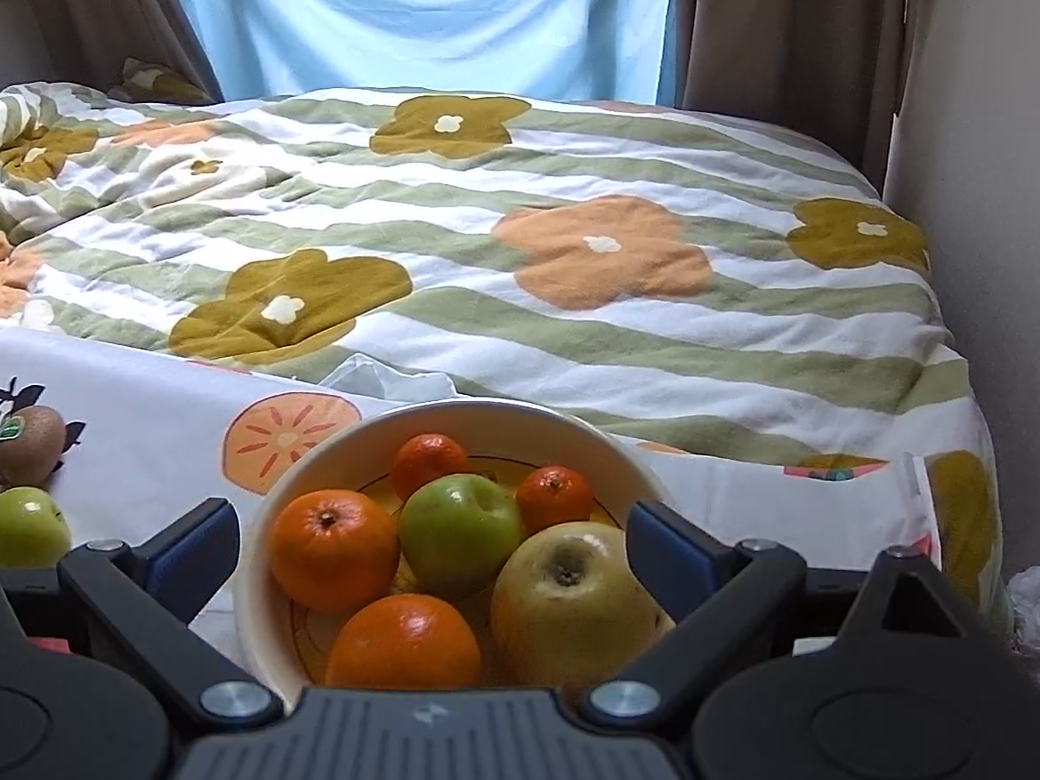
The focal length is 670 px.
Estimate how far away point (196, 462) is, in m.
0.369
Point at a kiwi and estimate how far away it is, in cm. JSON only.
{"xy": [26, 447], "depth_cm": 34.4}
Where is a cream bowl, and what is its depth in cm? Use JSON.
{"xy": [525, 435], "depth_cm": 33.5}
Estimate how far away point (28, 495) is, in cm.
29.7
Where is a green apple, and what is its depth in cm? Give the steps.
Location: (461, 524)
Edge pixels: (404, 555), (519, 514)
Size in pixels = sqrt((519 - 404)**2 + (555 - 514)**2) = 122 px
Physical size ~ 5.2 cm
Depth = focal length * physical size / size in pixels = 670 * 5.2 / 122 = 28.6 cm
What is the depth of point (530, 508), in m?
0.293
